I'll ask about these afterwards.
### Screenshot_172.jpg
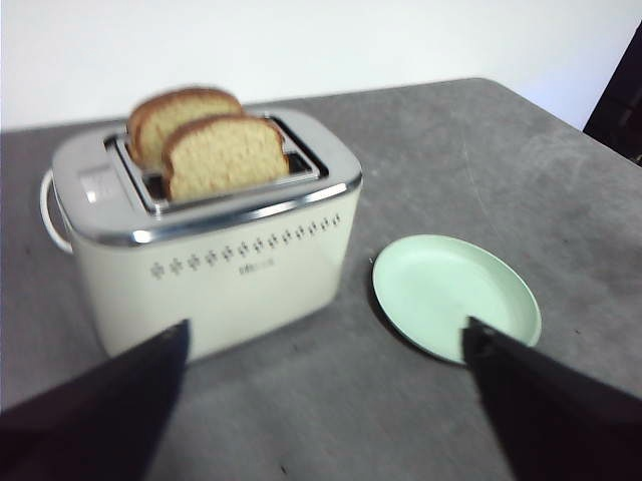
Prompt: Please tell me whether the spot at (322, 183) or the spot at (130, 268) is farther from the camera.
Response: the spot at (322, 183)

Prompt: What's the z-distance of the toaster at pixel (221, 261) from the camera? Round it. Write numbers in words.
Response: thirty-six centimetres

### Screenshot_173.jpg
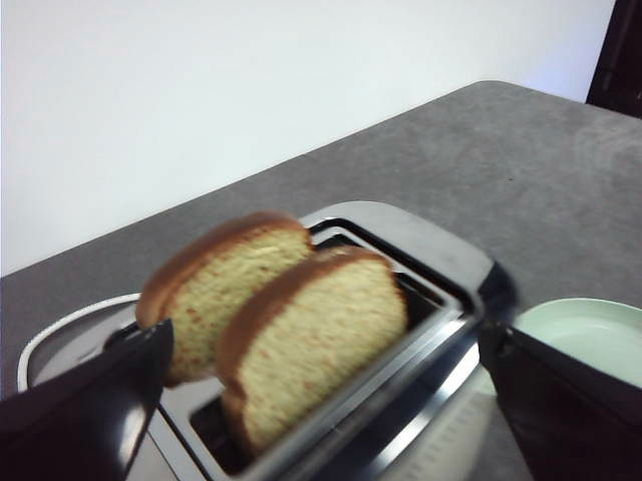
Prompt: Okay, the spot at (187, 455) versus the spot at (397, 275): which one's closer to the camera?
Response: the spot at (187, 455)

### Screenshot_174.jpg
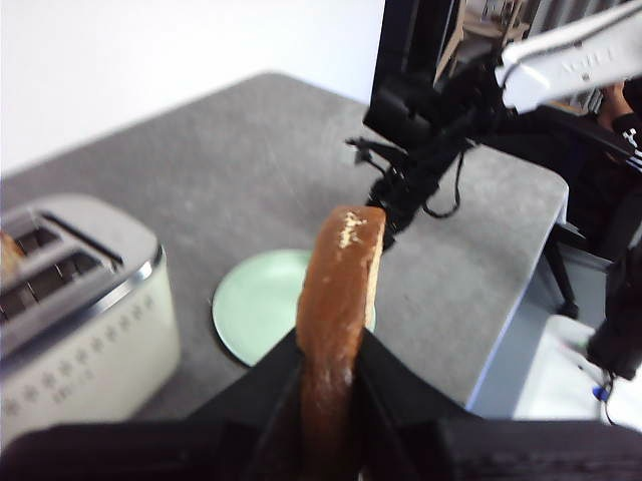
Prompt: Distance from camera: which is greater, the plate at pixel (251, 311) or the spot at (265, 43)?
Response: the spot at (265, 43)

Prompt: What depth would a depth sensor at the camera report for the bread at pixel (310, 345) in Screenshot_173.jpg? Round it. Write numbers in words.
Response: twenty-one centimetres

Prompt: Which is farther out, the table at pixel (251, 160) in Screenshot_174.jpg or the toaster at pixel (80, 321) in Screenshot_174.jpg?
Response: the table

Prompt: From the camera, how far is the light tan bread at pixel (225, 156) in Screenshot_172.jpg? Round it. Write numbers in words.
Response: thirty-six centimetres

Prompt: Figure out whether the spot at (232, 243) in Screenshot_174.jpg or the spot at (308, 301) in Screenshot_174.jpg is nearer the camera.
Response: the spot at (308, 301) in Screenshot_174.jpg

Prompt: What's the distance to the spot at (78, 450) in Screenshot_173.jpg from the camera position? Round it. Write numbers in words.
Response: nine centimetres

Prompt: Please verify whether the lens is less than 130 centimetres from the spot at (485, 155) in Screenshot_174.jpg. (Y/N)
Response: Y

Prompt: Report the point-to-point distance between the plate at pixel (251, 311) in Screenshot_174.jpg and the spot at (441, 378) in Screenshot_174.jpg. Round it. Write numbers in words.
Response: twenty-four centimetres

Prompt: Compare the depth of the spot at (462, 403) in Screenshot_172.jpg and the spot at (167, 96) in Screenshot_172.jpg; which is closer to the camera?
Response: the spot at (167, 96) in Screenshot_172.jpg

